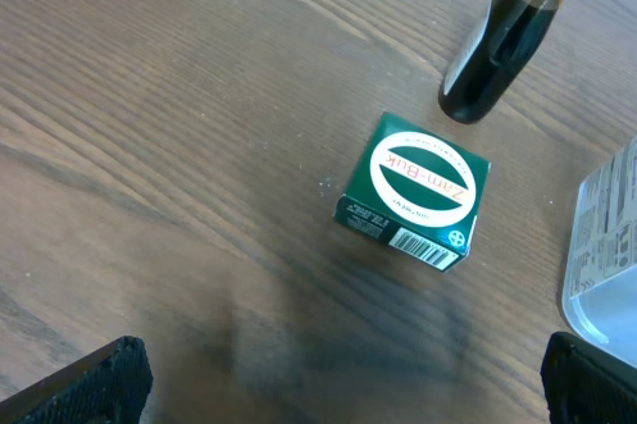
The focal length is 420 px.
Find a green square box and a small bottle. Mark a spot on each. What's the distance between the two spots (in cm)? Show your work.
Green square box: pixel (408, 203), depth: about 19.8 cm
Small bottle: pixel (505, 37), depth: about 21.6 cm
Gap across the image: about 10.2 cm
Depth gap = 21.6 - 19.8 = 1.8 cm
Distance = sqrt(gap across the image^2 + depth gap^2) = sqrt(10.2^2 + 1.8^2) = 10.4 cm
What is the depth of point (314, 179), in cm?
22.3
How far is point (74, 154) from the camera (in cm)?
19.9
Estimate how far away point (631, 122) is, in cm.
31.2
